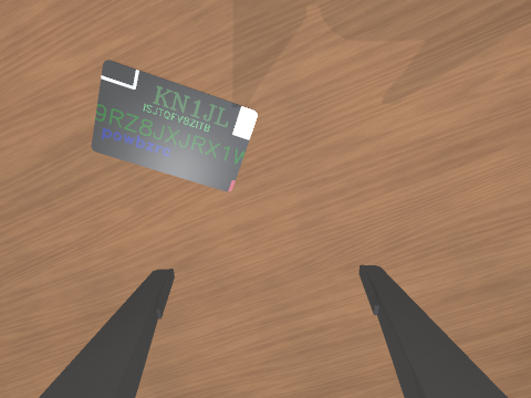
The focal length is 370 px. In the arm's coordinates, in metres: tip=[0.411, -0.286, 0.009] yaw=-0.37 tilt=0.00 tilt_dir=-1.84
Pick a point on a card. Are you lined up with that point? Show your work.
Card: pixel (170, 127)
Spot straight below the gripper: (264, 172)
Offset right in the picture: about -0.053 m
Offset up in the picture: about 0.029 m
Picture right, in the arm's axes = (cos(yaw), sin(yaw)) = (cos(-0.37), sin(-0.37)) = (0.932, -0.362)
Picture up, in the arm's axes = (-sin(yaw), cos(yaw)) = (0.362, 0.932)
Move = offset right * picture right + offset up * picture up = -0.053 * (0.932, -0.362) + 0.029 * (0.362, 0.932) = (-0.039, 0.046) m
Target = tip + move = (0.411, -0.286) + (-0.039, 0.046) = (0.372, -0.240) m
Distance to move = sqrt((-0.039)^2 + 0.046^2) = 0.060 m
Lined up (within 0.02 m)? 0.060 >= 0.02, so no
